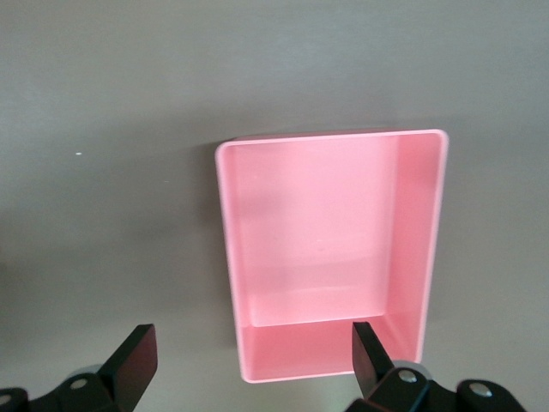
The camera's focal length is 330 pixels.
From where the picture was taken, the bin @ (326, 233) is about 48.2 cm away.
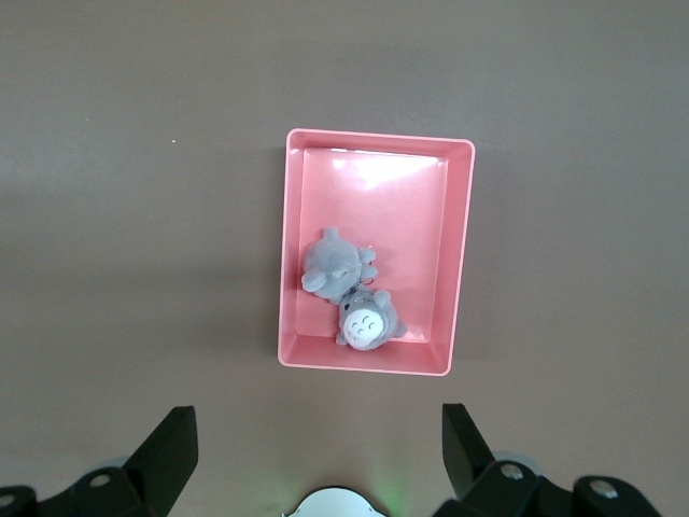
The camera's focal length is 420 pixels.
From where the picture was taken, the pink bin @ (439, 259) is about 64.7 cm away.
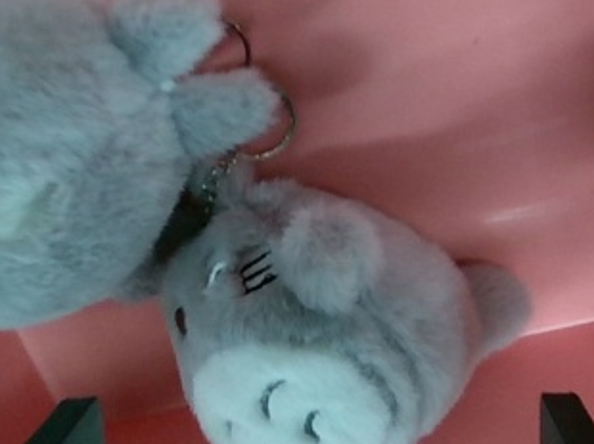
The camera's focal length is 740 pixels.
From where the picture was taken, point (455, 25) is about 20.6 cm away.
